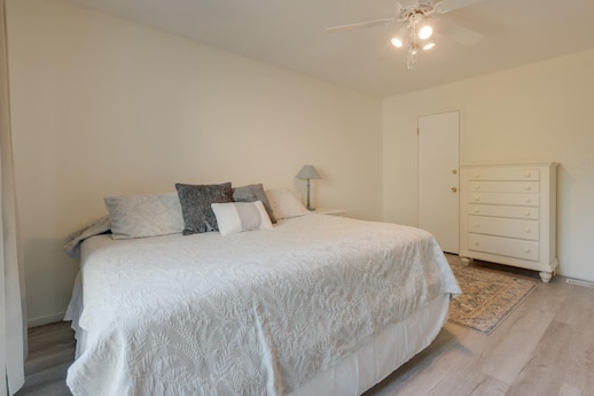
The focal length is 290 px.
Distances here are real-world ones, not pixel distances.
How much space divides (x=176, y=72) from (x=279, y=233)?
1779mm

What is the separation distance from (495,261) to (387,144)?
2.24m

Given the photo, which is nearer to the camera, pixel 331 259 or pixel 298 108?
pixel 331 259

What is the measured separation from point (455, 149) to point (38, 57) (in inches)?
169

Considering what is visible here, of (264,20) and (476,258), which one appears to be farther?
(476,258)

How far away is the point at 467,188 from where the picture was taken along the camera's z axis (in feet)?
10.9

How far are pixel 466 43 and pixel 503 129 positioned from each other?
71.6 inches

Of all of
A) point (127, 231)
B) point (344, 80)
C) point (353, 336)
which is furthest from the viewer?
point (344, 80)

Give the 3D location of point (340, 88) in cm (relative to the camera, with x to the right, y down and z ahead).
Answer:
(61, -153, 399)

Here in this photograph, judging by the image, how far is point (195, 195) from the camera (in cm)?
225

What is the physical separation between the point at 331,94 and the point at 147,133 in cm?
237

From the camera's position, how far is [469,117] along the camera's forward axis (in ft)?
11.9

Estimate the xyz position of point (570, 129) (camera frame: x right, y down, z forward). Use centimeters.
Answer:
(287, -73, 292)

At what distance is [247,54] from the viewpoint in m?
2.98

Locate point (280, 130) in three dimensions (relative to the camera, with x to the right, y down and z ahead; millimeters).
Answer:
(-187, -800, 3400)

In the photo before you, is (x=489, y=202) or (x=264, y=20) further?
(x=489, y=202)

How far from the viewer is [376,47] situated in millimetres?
2693

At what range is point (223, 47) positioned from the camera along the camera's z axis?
2.84m

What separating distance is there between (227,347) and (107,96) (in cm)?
224

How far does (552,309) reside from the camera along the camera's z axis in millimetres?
2318

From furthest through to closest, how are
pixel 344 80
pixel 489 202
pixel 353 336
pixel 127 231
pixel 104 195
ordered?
1. pixel 344 80
2. pixel 489 202
3. pixel 104 195
4. pixel 127 231
5. pixel 353 336

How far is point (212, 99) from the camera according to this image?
9.41ft

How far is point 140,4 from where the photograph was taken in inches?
83.9
